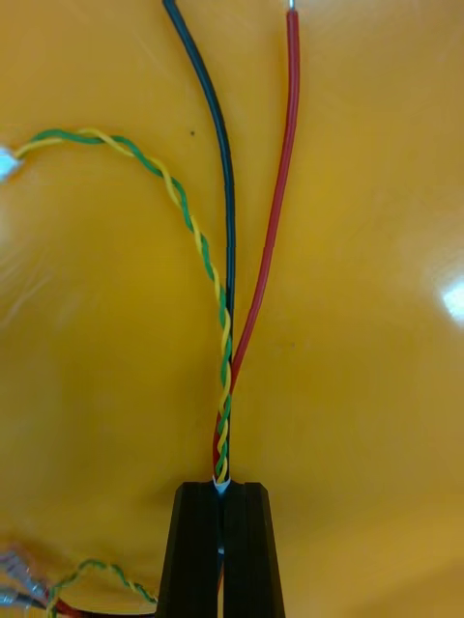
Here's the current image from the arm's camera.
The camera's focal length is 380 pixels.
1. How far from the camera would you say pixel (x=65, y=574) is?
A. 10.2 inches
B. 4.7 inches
B
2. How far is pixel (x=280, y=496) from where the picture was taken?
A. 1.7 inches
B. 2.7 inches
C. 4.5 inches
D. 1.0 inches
C
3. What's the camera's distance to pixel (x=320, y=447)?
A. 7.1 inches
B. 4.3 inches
B
